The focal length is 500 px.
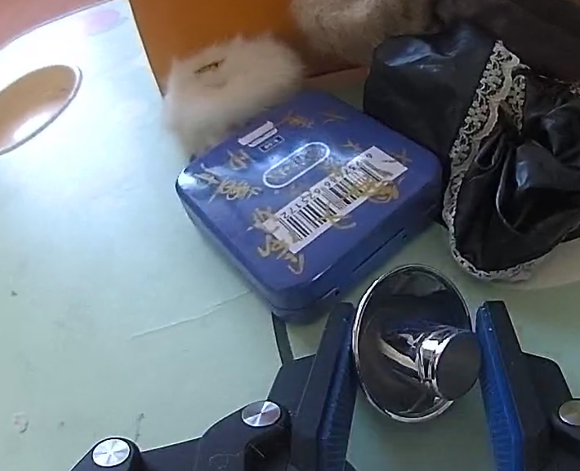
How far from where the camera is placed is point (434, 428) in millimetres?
112

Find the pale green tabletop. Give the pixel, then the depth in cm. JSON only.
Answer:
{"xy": [11, 287], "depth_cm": 16.9}

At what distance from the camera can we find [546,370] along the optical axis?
0.277 ft

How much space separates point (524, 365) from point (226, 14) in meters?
0.160

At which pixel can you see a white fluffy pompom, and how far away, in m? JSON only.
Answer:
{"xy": [231, 91], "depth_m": 0.171}

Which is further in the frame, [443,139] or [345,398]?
[443,139]

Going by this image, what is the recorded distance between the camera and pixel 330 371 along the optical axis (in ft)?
0.307

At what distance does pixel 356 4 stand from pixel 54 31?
262mm

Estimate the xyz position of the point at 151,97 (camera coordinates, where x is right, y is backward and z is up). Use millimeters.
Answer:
(-68, -226, 62)

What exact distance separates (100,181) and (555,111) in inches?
6.61

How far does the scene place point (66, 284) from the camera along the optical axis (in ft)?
0.541

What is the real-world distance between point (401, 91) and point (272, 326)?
3.06 inches

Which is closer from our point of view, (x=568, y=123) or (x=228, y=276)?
(x=568, y=123)

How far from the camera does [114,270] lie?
165 millimetres

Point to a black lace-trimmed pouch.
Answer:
(501, 156)

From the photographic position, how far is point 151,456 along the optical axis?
8.0 cm

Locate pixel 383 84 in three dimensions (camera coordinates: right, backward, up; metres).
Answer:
(0.027, -0.146, 0.046)

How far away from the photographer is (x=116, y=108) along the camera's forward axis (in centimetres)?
22.6

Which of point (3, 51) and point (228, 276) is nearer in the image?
point (228, 276)

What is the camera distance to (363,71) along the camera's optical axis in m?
0.205
